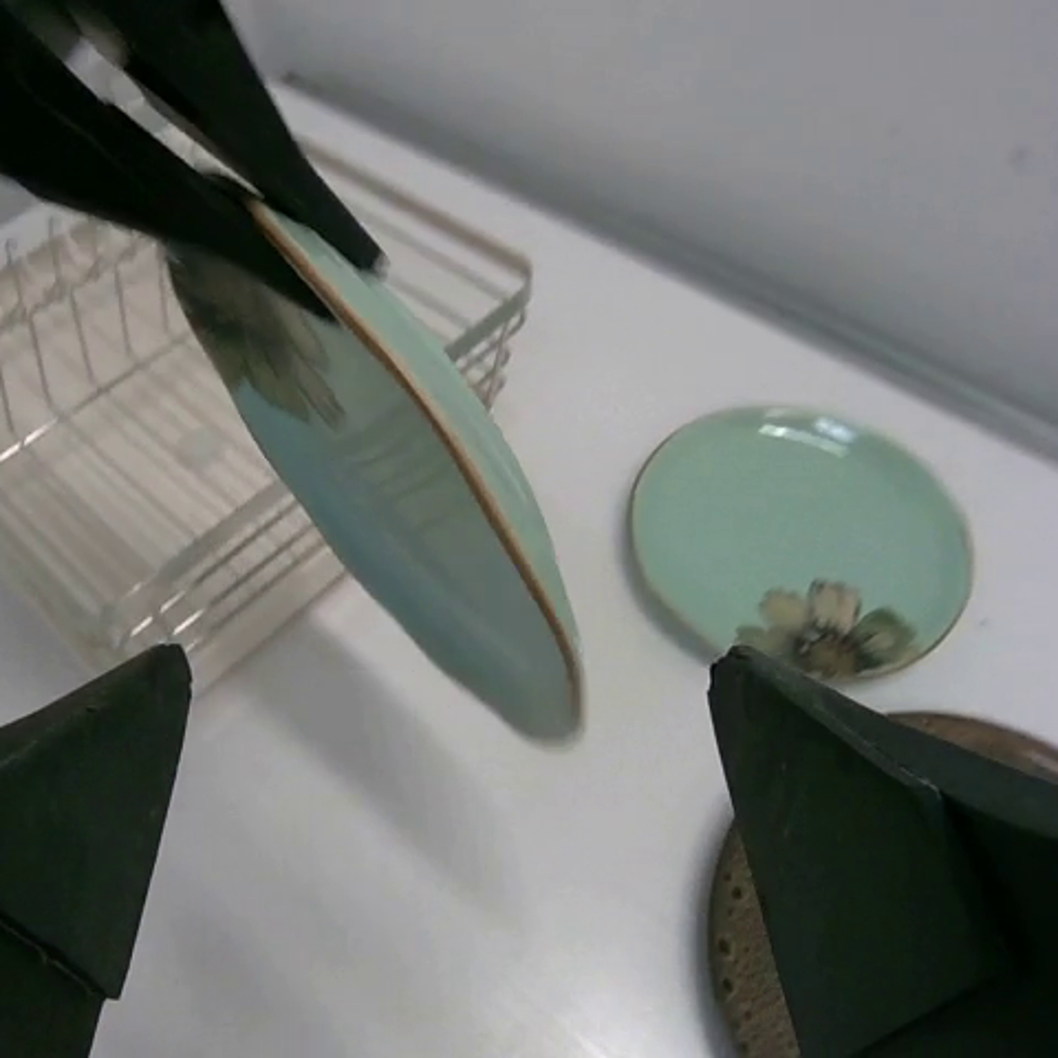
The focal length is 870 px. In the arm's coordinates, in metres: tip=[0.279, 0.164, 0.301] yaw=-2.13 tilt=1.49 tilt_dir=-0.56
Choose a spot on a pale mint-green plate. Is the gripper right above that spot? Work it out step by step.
Pale mint-green plate: at (790, 530)
Spot straight below the gripper: (487, 984)
Gap right in the image ≈ 0.194 m
Gap up in the image ≈ 0.250 m
Image right, in the arm's axes = (cos(yaw), sin(yaw)) = (cos(-2.13), sin(-2.13)) = (-0.531, -0.848)
Image up, in the arm's axes = (-sin(yaw), cos(yaw)) = (0.848, -0.531)
Move = gap right * image right + gap up * image up = 0.194 * (-0.531, -0.848) + 0.250 * (0.848, -0.531) = (0.109, -0.297) m
Target = tip + move = (0.279, 0.164) + (0.109, -0.297) = (0.388, -0.133) m
Distance to move = sqrt(0.109^2 + (-0.297)^2) = 0.316 m
Lined up (within 0.02 m)? 0.316 >= 0.02, so no
